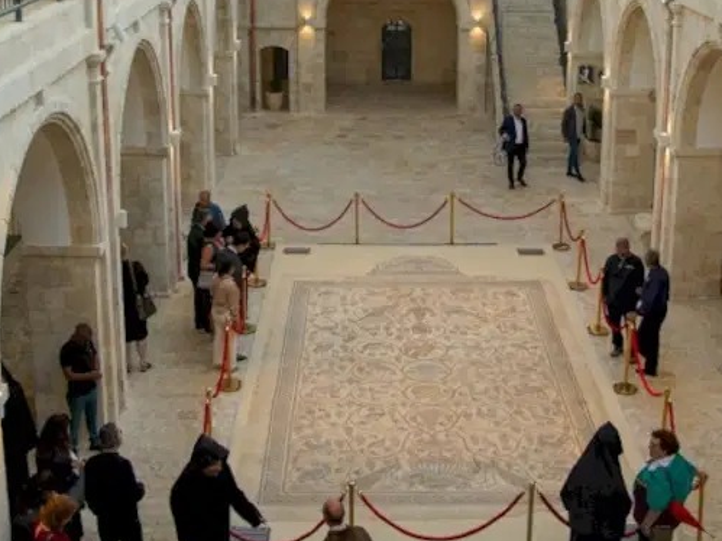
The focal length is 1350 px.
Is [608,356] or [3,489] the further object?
[608,356]

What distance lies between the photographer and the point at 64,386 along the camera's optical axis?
1330 cm

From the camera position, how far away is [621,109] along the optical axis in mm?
21253

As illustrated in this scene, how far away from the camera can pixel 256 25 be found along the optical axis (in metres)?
28.6

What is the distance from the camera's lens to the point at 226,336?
1454cm

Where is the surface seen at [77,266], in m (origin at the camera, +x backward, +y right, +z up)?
(-13.13, -2.76, 0.04)

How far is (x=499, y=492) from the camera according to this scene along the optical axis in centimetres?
1258

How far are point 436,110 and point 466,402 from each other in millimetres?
16004

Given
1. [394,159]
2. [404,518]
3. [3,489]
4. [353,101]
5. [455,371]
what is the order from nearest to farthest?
[3,489], [404,518], [455,371], [394,159], [353,101]

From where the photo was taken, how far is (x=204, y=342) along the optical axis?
16250mm

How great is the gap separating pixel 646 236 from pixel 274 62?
1287cm

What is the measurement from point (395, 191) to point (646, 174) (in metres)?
4.26

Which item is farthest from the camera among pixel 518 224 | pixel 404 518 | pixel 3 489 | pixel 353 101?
pixel 353 101

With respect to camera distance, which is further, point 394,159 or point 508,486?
point 394,159

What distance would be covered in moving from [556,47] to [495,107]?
207 centimetres

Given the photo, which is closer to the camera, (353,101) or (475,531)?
(475,531)

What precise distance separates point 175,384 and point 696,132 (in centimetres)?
737

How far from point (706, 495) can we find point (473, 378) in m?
3.51

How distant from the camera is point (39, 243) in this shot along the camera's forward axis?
13.1 m

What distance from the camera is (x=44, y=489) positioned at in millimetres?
9884

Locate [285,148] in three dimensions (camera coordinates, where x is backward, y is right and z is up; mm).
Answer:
(-26319, -1470, 2389)

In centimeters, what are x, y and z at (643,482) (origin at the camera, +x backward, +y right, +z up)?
(-1017, 214, -161)

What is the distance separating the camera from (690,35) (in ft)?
53.9
